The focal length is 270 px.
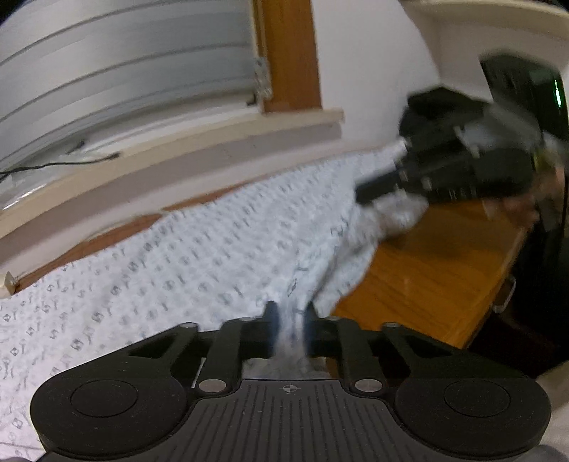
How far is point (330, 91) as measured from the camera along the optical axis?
0.51m

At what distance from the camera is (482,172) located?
0.14m

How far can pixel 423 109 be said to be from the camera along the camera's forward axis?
1.920 feet

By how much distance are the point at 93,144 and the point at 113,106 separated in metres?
0.08

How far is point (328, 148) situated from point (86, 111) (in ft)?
1.68

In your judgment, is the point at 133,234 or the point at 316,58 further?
the point at 316,58

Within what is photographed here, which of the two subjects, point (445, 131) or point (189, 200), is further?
point (189, 200)

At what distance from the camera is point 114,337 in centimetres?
18.1

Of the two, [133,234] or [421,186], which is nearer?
[421,186]

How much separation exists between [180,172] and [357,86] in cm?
44.4

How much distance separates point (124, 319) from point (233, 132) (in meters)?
0.33

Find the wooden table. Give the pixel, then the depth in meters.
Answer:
(437, 269), 0.231 meters

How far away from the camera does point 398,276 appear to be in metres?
0.23

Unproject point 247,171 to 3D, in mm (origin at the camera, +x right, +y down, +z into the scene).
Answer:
(-82, -135, 488)

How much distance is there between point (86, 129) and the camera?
1.124ft

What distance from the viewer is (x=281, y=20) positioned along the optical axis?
37.4cm

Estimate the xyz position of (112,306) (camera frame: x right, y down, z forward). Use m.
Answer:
(-0.172, 0.061, 0.212)

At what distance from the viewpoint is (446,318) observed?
7.17 inches
